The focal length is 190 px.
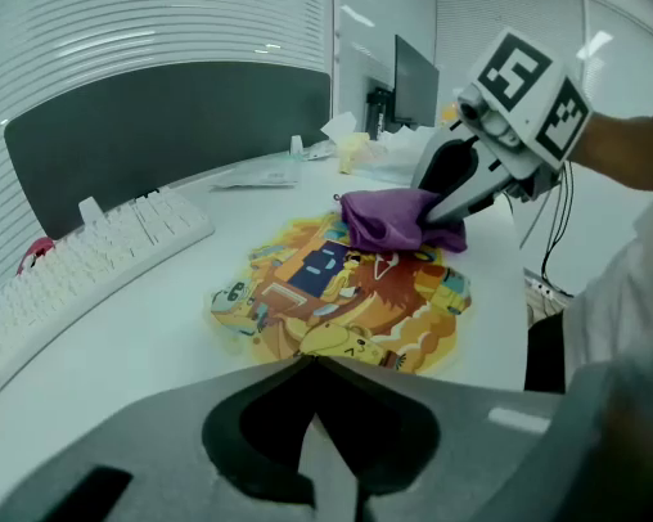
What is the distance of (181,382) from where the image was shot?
0.299 ft

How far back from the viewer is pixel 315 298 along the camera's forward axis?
14.9cm

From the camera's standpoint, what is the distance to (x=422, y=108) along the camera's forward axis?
0.86m

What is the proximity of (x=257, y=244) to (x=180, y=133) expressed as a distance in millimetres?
353

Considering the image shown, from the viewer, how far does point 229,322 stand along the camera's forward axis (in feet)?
0.42

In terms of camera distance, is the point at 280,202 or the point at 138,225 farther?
the point at 280,202

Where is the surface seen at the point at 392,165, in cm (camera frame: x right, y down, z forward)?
(14.3, -20.5, 38.2)

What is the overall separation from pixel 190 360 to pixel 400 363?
0.451ft

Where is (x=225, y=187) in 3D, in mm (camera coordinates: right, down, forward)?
(-189, -141, 326)

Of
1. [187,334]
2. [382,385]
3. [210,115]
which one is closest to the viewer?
[382,385]

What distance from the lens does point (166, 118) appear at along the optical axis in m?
0.26

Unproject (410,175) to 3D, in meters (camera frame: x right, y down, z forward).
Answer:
(0.178, -0.180, 0.375)

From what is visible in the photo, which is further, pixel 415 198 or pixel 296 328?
pixel 415 198

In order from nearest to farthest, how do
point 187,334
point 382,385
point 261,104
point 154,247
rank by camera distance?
1. point 382,385
2. point 187,334
3. point 154,247
4. point 261,104

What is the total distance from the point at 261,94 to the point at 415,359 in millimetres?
605

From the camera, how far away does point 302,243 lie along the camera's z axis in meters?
0.20

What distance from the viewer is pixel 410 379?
0.07 m

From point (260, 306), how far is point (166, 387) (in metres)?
0.09

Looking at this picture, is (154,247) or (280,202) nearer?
(154,247)

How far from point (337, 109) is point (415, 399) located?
80.5cm

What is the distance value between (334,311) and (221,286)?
9.9cm

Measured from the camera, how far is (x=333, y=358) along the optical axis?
0.356ft

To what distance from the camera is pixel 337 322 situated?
0.13 metres
